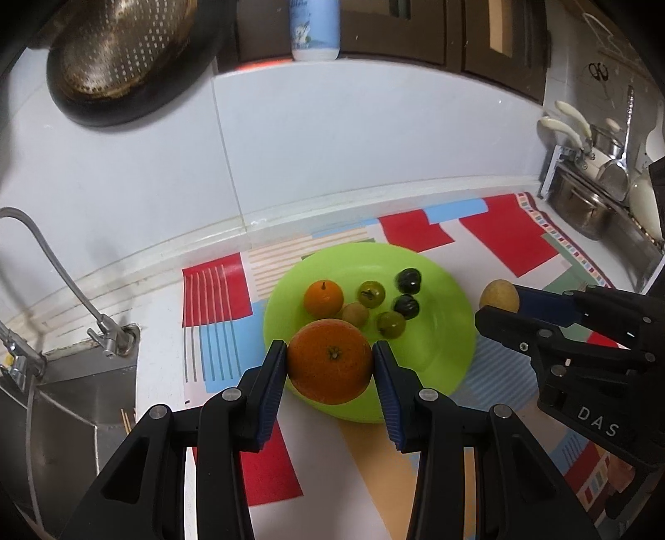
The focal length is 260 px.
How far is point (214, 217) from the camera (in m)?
0.299
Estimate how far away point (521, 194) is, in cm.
43.8
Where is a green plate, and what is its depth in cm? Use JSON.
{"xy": [437, 342], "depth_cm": 23.4}
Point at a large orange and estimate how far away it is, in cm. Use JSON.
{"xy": [328, 355], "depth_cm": 9.6}
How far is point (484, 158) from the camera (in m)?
0.376
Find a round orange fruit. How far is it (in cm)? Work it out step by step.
Pixel: (324, 297)
Edge pixels: (303, 299), (343, 299)
Apparent size = 343 − 303 = 40 px
Actual size ≈ 4.0 cm
Distance from the camera = focal length × actual size ÷ apparent size = 260 × 4.0 ÷ 40 = 26.0 cm
